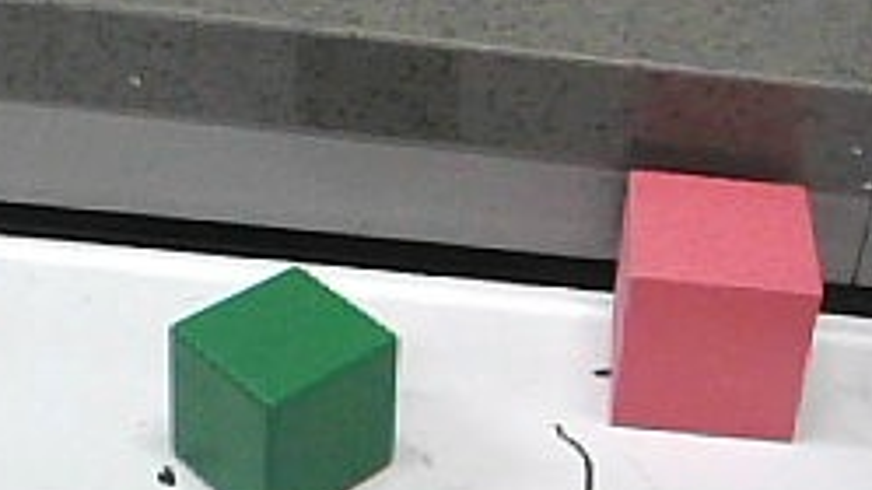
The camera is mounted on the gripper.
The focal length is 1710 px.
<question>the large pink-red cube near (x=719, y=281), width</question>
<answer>About 0.059 metres, judging by the image.</answer>
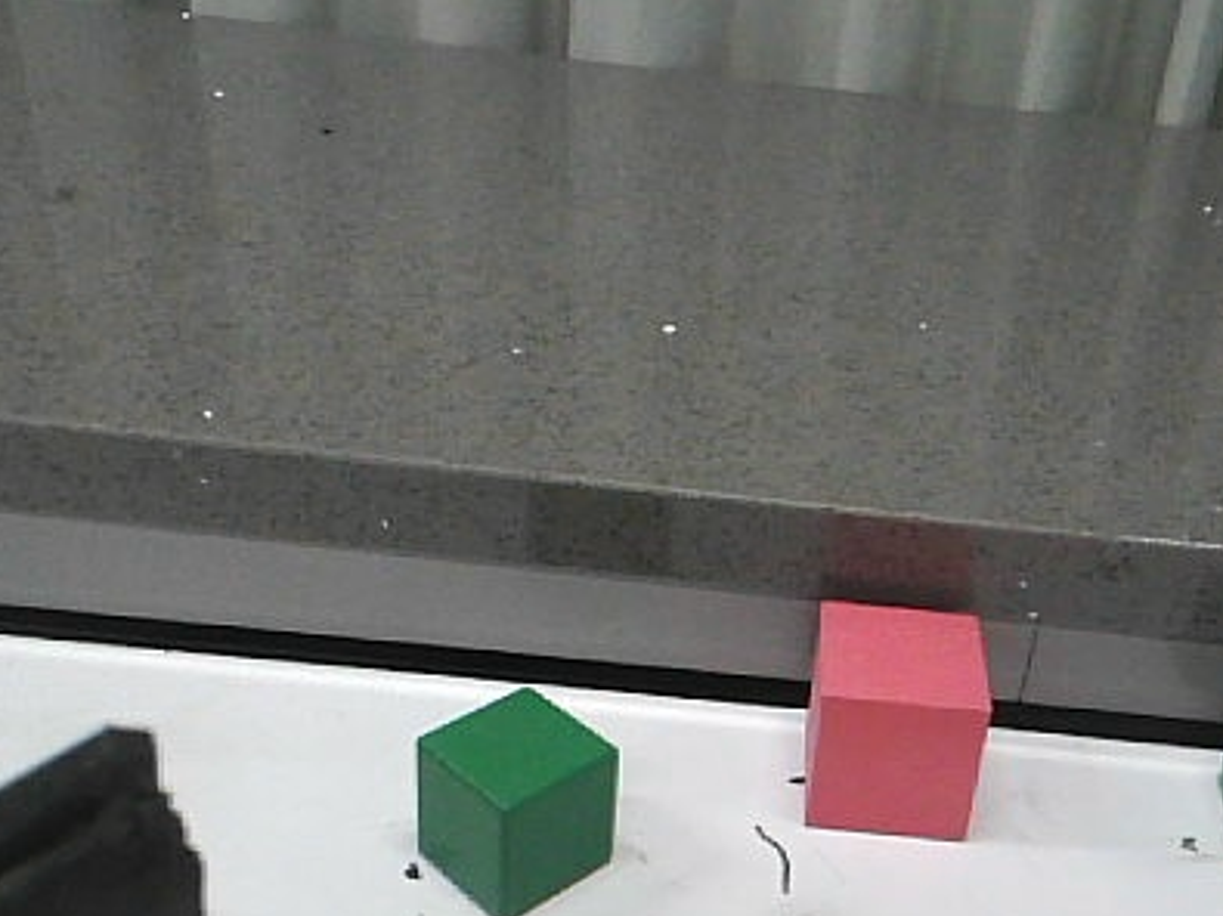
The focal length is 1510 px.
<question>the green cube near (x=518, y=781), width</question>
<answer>About 0.072 metres, judging by the image.</answer>
